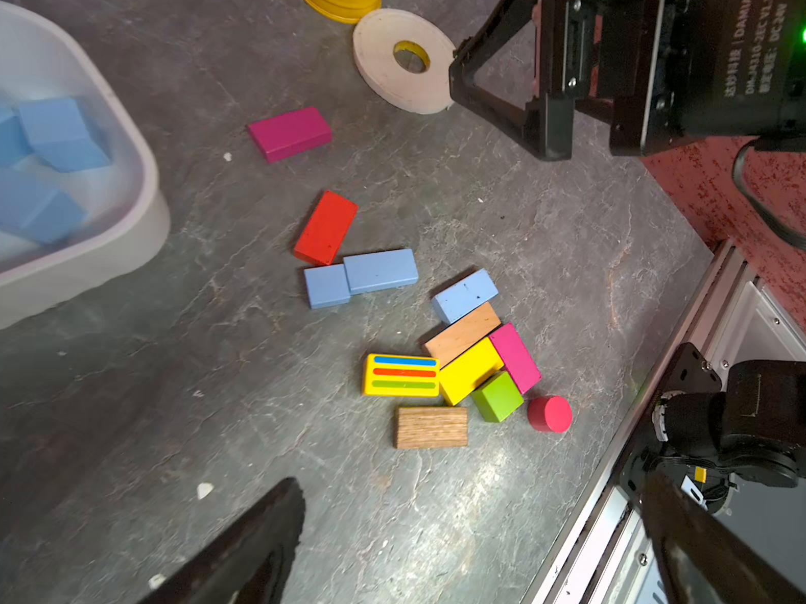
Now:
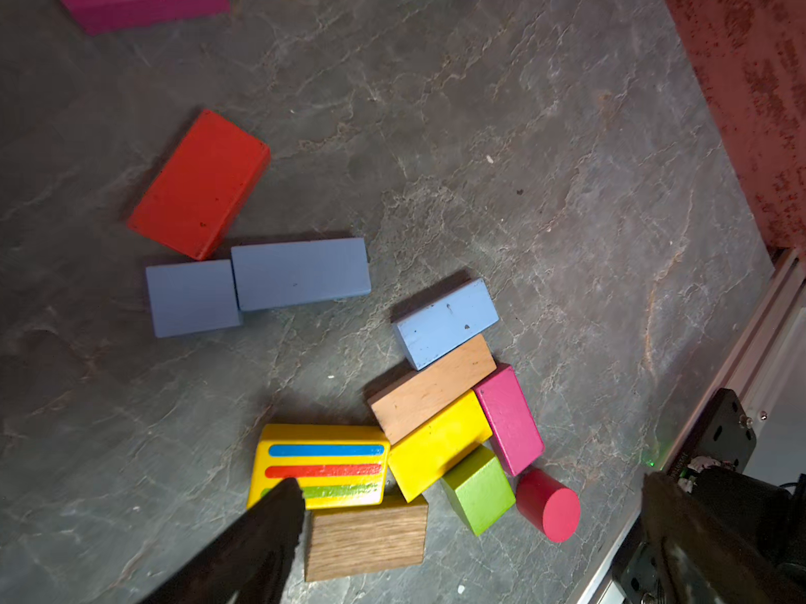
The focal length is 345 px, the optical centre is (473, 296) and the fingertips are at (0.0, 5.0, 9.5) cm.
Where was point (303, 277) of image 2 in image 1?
[381, 271]
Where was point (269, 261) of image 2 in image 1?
[363, 263]
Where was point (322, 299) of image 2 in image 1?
[390, 286]
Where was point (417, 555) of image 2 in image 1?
[463, 439]
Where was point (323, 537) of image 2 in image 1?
[405, 422]
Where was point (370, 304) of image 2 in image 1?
[417, 289]
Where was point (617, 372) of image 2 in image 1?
[592, 331]
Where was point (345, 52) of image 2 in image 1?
[390, 153]
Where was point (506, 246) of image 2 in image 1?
[498, 251]
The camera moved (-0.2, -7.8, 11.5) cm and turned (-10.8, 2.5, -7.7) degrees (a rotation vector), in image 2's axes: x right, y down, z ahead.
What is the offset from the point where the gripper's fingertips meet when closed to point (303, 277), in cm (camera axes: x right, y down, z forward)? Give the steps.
In image 1: (381, 271)
Lens distortion: small
Without the rotation = (381, 271) rotated by (10.8, -2.5, 7.7) degrees = (370, 189)
Parallax in y = 189 - 277 = -88 px
Pixels from centre = 189 - 296 = -107 px
Depth = (focal length * move down - pixels from centre * move ahead) / parallax = (345 * (-7.8) - (-107) * 11.5) / (-88) = (-2691 - (-1230.5)) / (-88) = -1460.5 / (-88) = 16.6 cm
Right of the camera = (x - centre x) * depth / focal length = (303 - 473) * 16.6 / 345 = -8.2 cm
Down from the camera = (y - centre y) * depth / focal length = (277 - 296) * 16.6 / 345 = -0.9 cm
From the fingertips = (right, down, depth) - fingertips = (-8.2, -0.9, 16.6) - (0.0, 5.0, 9.5) = (-8.2, -5.9, 7.1) cm
Between the fingers? no
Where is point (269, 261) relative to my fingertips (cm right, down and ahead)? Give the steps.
In image 1: (363, 263)
Lens distortion: small
Without the rotation = (363, 263) rotated by (10.8, -2.5, 7.7) degrees = (351, 178)
Parallax in y = 178 - 261 = -83 px
Pixels from centre = 178 - 296 = -118 px
Depth = (focal length * move down - pixels from centre * move ahead) / parallax = (345 * (-7.8) - (-118) * 11.5) / (-83) = (-2691 - (-1357)) / (-83) = -1334 / (-83) = 16.1 cm
Right of the camera = (x - centre x) * depth / focal length = (269 - 473) * 16.1 / 345 = -9.5 cm
Down from the camera = (y - centre y) * depth / focal length = (261 - 296) * 16.1 / 345 = -1.6 cm
From the fingertips = (right, down, depth) - fingertips = (-9.5, -1.6, 16.1) - (0.0, 5.0, 9.5) = (-9.5, -6.6, 6.6) cm
Between the fingers? no
